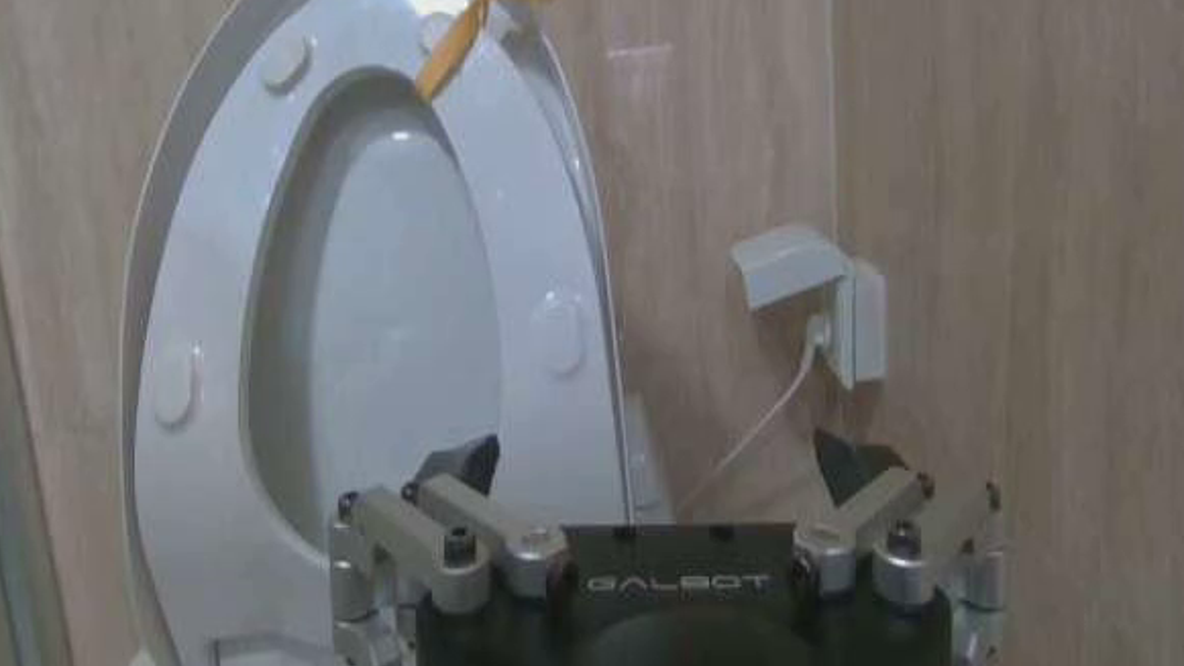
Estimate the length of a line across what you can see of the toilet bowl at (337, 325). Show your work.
Physical span ≈ 39.6 cm
Endpoints: (122, 366), (607, 276)
Span in the image = sqrt((607 - 122)^2 + (366 - 276)^2) = 493 px
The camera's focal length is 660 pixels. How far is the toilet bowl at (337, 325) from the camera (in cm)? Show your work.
Distance = focal length * physical span / span in the image = 660 * 39.6 / 493 = 53.0 cm
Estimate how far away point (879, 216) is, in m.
0.68
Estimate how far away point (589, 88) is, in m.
0.81
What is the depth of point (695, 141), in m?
0.81
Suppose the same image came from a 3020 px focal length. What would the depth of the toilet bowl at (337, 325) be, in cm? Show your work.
Distance = focal length * physical span / span in the image = 3020 * 39.6 / 493 = 242.6 cm
